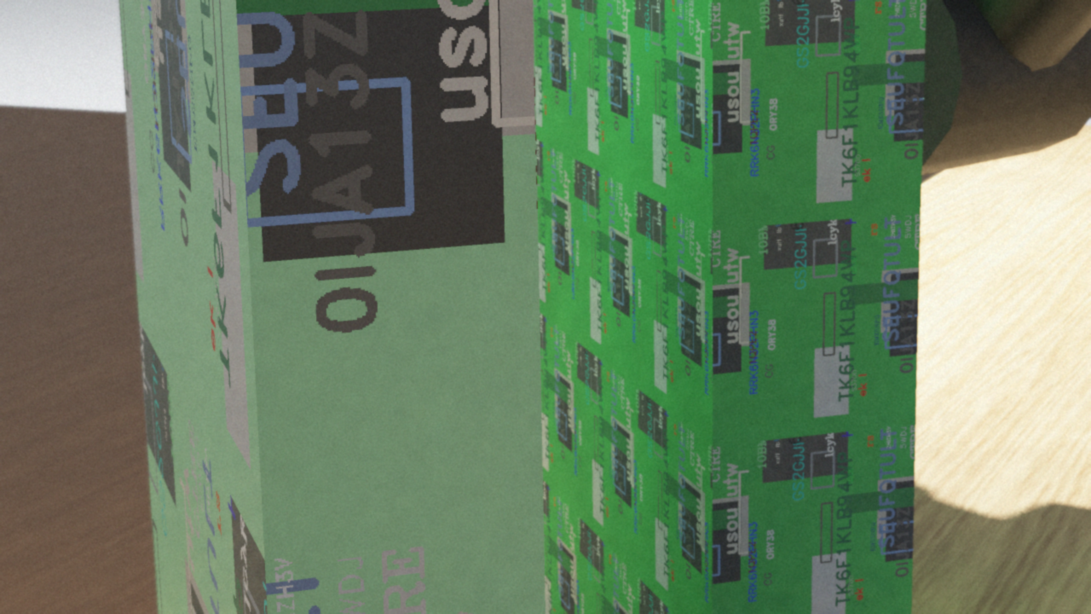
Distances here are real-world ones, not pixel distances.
The Euclidean distance from point (86, 450) to point (967, 323) measures 221.7 cm.
From the lens, point (770, 20) is about 49.1 cm away.
The vector from point (626, 609) to point (795, 315) has a length of 11.8 cm.
Of point (86, 450) and point (626, 609), the lower depth value goes to point (626, 609).
A string stretched from point (138, 246) to point (770, 20) would measure 17.5 cm.
